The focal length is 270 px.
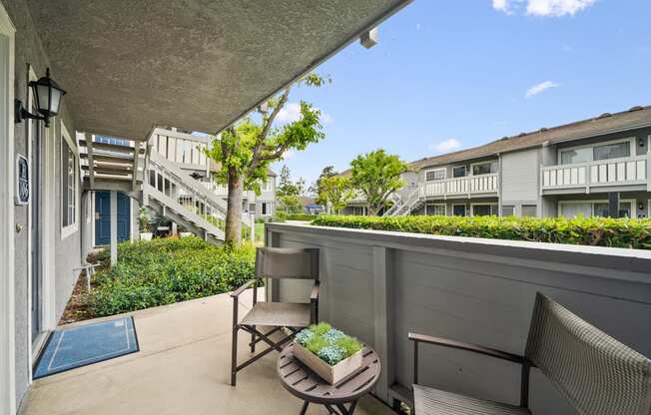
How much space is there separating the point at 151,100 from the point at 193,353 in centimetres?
309

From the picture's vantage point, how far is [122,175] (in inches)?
229

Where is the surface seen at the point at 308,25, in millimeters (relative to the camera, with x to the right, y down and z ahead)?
(-134, -1397, 2057)

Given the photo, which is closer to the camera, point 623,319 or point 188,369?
point 623,319

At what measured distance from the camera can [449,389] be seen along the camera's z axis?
1.67 metres

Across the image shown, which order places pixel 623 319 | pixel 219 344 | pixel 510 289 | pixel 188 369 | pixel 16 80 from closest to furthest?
pixel 623 319, pixel 510 289, pixel 16 80, pixel 188 369, pixel 219 344

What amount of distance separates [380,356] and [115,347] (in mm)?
2657

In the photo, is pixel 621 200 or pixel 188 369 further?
pixel 621 200

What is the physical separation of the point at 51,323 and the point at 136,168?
3246 millimetres

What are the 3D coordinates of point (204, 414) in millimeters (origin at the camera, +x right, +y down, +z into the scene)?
(-833, 1422, 1841)

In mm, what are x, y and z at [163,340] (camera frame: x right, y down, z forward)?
(-1736, 1426, 2869)

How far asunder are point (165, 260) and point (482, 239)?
6.14m

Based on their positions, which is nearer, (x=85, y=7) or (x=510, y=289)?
(x=510, y=289)

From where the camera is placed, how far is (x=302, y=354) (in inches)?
58.8

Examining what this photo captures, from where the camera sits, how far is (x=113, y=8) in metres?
1.89

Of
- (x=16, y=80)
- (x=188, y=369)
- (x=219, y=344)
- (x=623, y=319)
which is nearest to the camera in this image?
(x=623, y=319)

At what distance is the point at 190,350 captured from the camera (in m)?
2.68

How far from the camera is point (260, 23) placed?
6.71 feet

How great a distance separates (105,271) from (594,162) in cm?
1462

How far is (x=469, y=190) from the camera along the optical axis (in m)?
13.4

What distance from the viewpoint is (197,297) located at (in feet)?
14.0

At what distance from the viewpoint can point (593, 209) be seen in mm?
10258

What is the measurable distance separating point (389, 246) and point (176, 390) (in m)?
1.99
